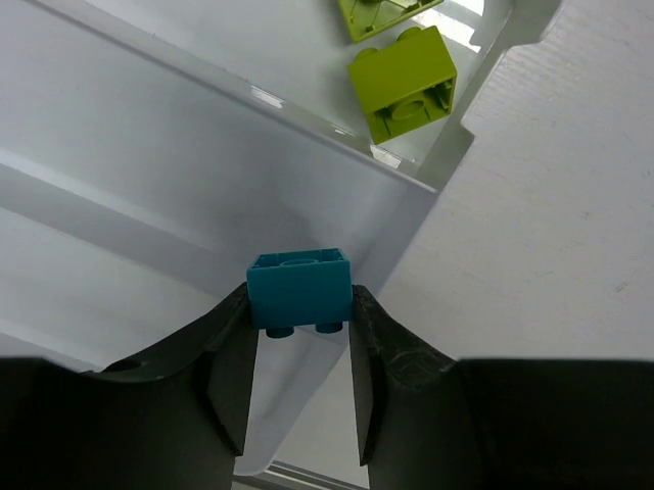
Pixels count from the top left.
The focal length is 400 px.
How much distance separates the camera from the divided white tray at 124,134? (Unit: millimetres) The depth is 173 millimetres.
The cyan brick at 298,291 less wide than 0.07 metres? Yes
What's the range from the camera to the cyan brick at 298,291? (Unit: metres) 0.125 metres from the camera.
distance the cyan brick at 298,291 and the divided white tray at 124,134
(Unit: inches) 4.4 inches or so.
